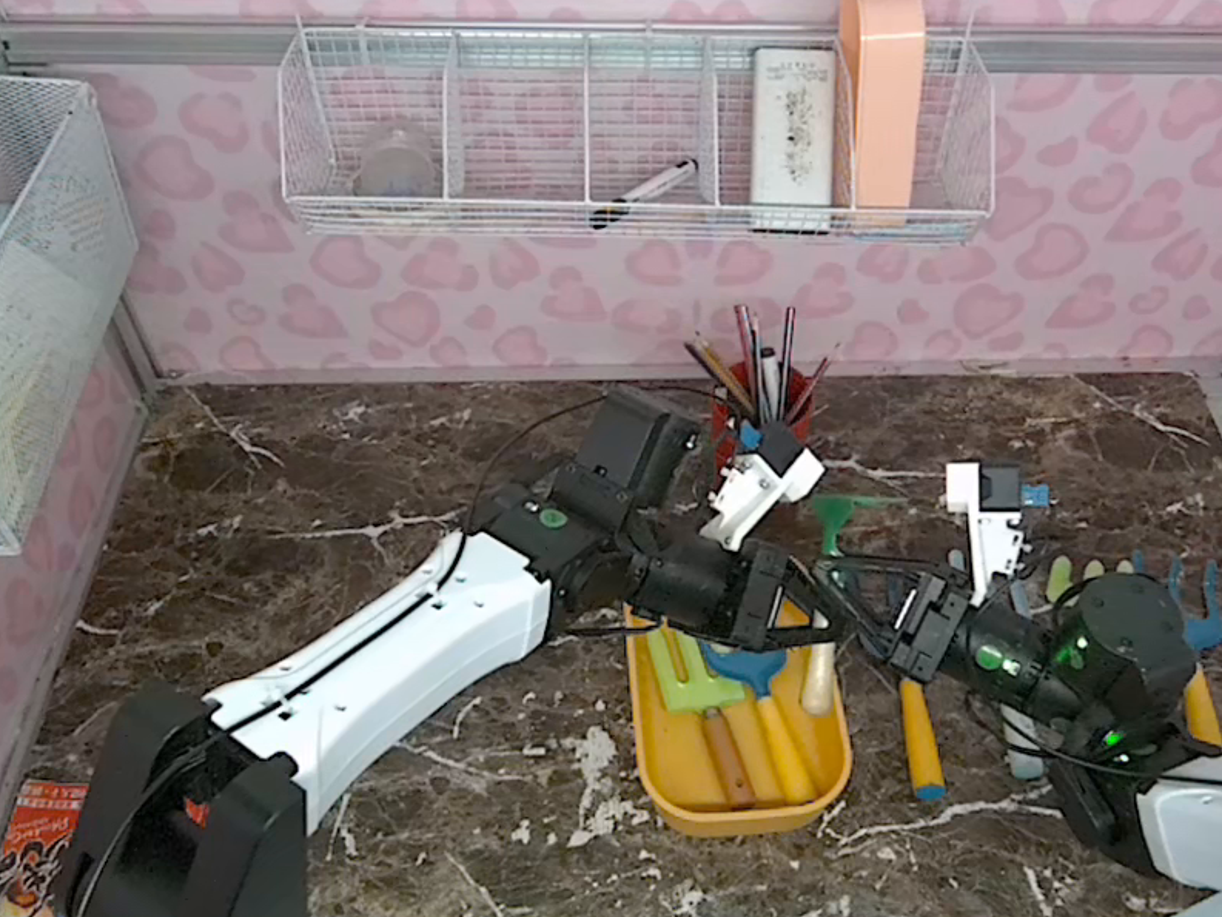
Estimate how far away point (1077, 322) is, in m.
1.230
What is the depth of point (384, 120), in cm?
99.4
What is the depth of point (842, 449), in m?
1.164
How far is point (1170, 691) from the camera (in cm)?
63.4
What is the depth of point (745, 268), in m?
1.179
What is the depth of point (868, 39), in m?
0.833
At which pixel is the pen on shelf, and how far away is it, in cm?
(683, 171), 100.7 cm
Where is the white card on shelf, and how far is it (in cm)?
(795, 91), 93.7 cm
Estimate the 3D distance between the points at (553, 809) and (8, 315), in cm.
57.0
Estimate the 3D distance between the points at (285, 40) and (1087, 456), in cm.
84.0
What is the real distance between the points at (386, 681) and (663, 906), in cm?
44.6
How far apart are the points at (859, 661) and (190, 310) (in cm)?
77.1
